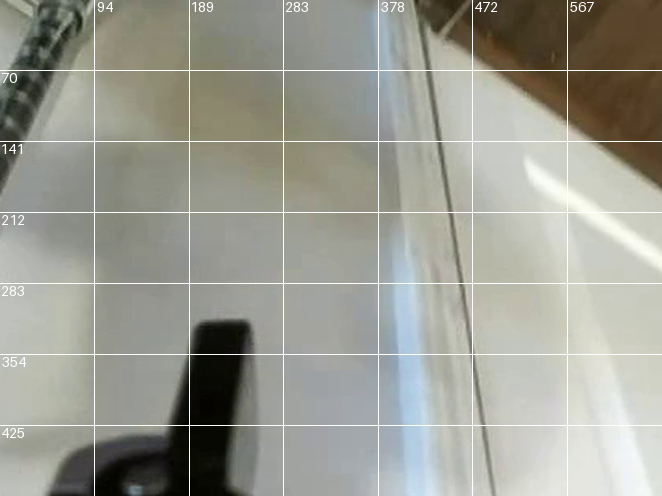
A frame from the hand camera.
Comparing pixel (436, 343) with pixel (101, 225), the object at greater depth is pixel (436, 343).
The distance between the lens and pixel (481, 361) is 81.0 centimeters.
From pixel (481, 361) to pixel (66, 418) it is 36.2 centimeters.
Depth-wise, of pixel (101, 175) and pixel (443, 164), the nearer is pixel (101, 175).
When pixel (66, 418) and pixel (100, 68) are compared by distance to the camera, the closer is pixel (66, 418).
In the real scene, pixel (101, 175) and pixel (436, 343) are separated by 24.6 centimeters, point to point.
